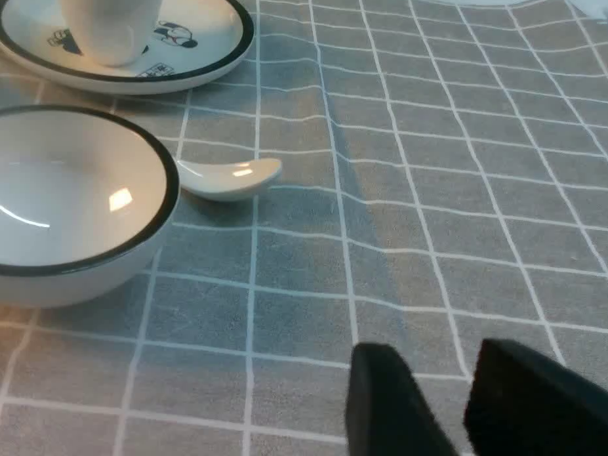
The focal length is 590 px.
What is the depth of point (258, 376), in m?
0.254
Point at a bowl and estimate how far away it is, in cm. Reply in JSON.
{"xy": [38, 197], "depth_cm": 28.4}
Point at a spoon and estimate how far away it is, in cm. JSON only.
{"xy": [222, 182], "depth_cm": 31.9}
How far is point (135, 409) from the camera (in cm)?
23.7
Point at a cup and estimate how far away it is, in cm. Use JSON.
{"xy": [111, 10], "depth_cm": 38.0}
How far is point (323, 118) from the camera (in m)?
0.402
